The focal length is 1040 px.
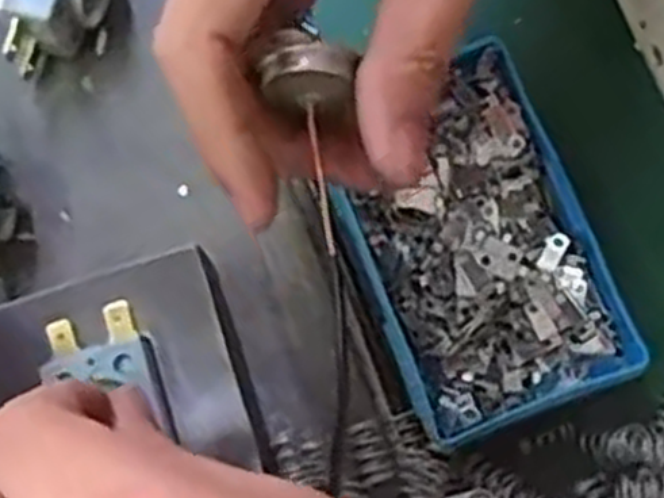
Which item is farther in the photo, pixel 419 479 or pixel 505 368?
pixel 505 368

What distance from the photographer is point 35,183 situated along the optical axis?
0.316 m

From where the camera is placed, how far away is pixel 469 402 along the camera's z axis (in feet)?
1.005

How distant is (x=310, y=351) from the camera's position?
0.300m

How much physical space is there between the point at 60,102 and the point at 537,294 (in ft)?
0.518

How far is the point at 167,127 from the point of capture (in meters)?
0.318

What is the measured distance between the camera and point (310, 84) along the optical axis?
246 mm

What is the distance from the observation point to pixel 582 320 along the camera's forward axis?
0.317 meters

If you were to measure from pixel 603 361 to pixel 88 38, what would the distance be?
0.185 metres

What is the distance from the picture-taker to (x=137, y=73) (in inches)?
12.81

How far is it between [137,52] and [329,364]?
11.5cm

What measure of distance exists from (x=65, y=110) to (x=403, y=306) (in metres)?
0.119

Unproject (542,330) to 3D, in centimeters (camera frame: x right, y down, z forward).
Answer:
(6.5, 2.5, 31.8)

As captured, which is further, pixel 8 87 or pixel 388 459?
pixel 8 87

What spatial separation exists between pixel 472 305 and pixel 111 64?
0.134 meters

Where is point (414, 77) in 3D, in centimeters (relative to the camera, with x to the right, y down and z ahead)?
(1.9, -3.9, 24.0)

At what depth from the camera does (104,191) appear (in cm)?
31.5

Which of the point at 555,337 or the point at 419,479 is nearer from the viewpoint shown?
the point at 419,479

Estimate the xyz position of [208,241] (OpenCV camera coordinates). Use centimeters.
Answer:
(-3.6, -0.2, 30.8)

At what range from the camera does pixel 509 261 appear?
0.325 m
